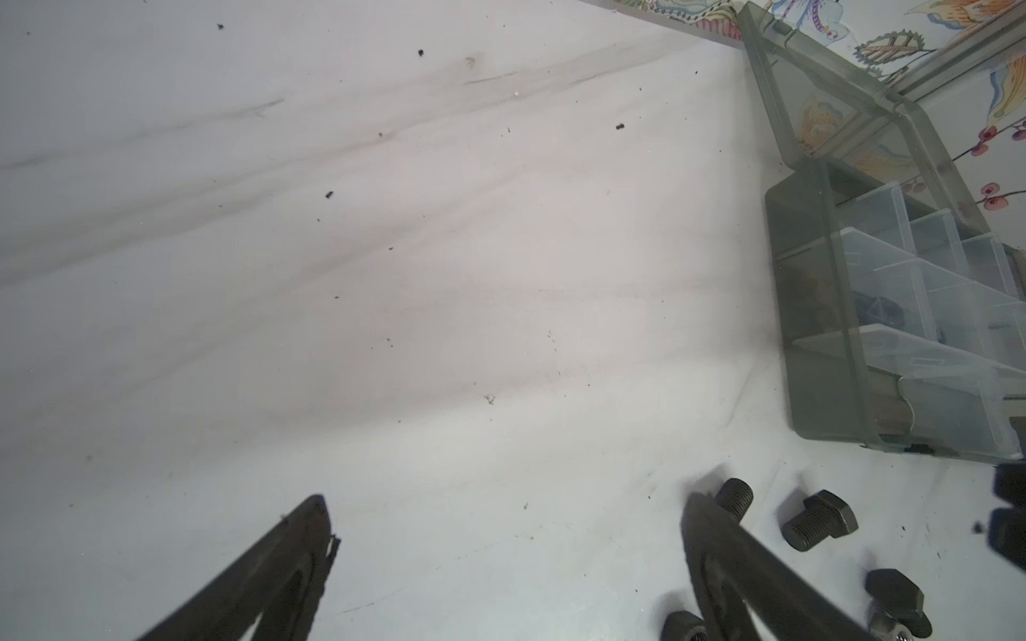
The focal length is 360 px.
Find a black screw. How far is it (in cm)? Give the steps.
Pixel: (828, 517)
Endpoints: (782, 533), (849, 506)
Span in pixels = √((849 - 782)² + (533 - 506)²) = 72 px
Actual span ≈ 4.3 cm
Distance = focal length × actual span / span in pixels = 360 × 4.3 / 72 = 21.5 cm
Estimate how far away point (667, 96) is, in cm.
29.6
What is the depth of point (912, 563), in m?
0.266
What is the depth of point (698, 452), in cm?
22.2
